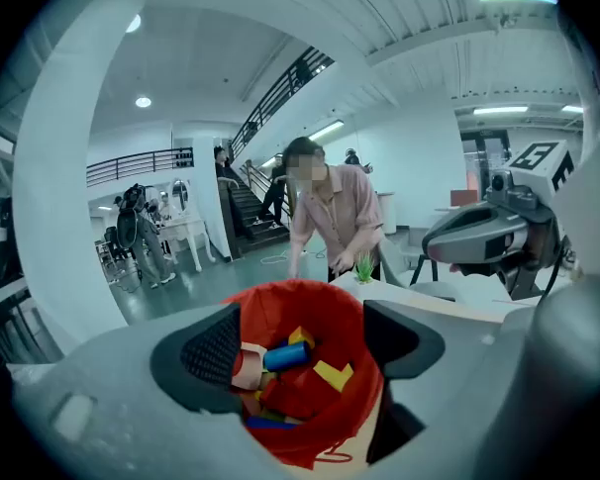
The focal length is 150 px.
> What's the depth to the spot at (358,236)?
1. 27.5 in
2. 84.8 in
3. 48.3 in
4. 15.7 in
1
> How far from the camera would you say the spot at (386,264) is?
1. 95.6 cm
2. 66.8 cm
2
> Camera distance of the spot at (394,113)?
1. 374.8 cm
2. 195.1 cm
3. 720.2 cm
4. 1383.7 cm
2
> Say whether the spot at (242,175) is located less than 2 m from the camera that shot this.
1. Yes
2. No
2
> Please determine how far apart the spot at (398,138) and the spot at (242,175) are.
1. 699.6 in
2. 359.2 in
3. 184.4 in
3
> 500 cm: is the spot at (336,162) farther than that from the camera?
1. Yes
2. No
2
